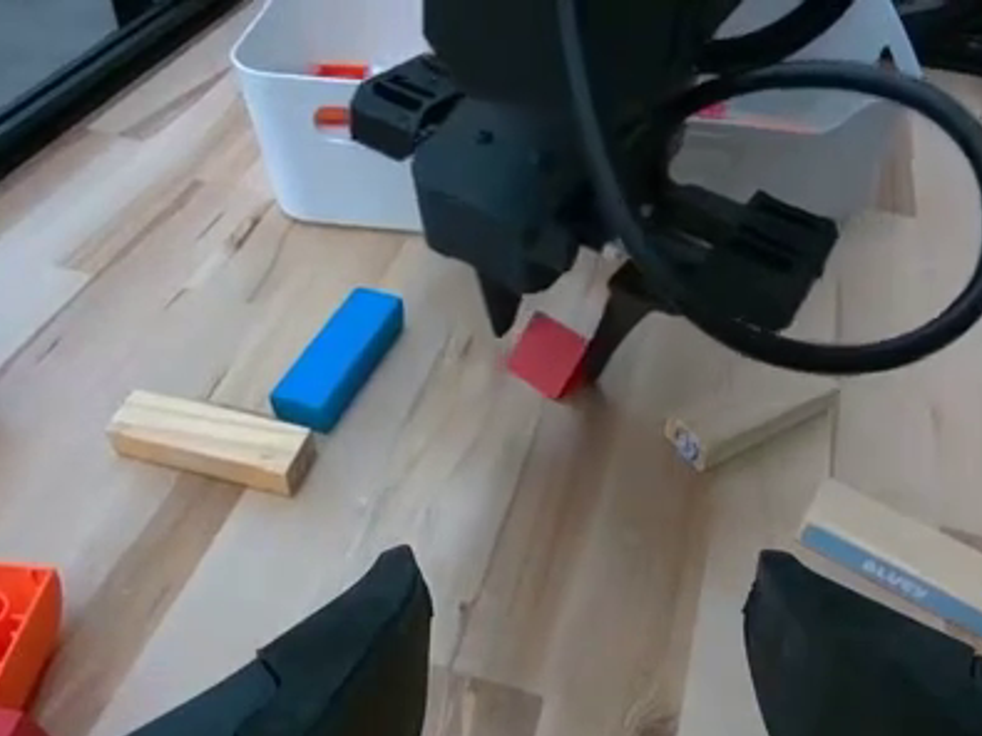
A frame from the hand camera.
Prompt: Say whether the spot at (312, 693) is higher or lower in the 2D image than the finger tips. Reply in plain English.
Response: The spot at (312, 693) is lower in the 2D image.

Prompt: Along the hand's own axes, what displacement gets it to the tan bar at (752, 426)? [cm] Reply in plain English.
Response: The TCP reaches the tan bar at (752, 426) after a tool-frame translation of 8.7 centimeters right, 4.5 centimeters down and 21.5 centimeters forward.

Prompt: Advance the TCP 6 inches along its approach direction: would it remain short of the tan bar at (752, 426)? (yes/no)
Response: yes

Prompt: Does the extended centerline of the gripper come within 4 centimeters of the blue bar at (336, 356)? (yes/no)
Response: no

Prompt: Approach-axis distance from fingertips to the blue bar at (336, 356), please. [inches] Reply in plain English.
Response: The forward offset of the blue bar at (336, 356) from the gripper's fingertips along the gripper's pointing direction is 9.3 inches.

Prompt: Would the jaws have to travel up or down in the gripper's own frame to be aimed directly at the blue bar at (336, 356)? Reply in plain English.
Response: In gripper coordinates, the vertical direction toward the blue bar at (336, 356) is down.

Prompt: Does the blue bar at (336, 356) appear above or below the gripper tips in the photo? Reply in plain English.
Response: The blue bar at (336, 356) appears above the gripper tips in the photo.

